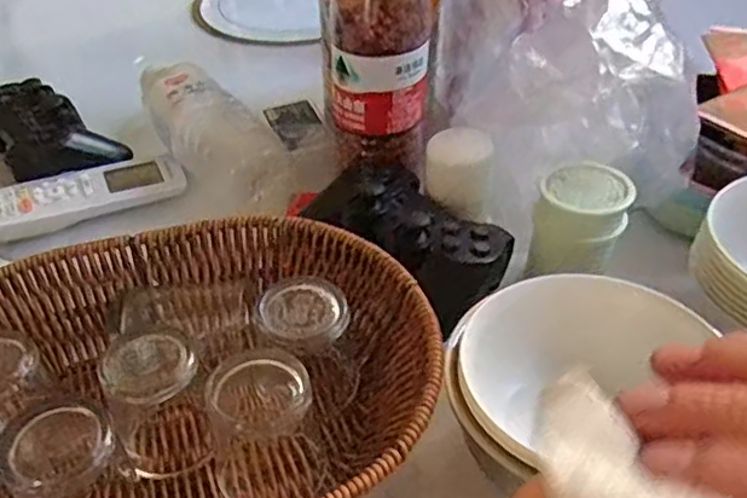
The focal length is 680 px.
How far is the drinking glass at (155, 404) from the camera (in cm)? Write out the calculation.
Edges: (143, 331), (167, 478)
Real size ≈ 7.5 cm
Size in pixels = √((167 − 143)² + (478 − 331)²) = 149 px
Depth = focal length × real size / size in pixels = 680 × 7.5 / 149 = 34.2 cm
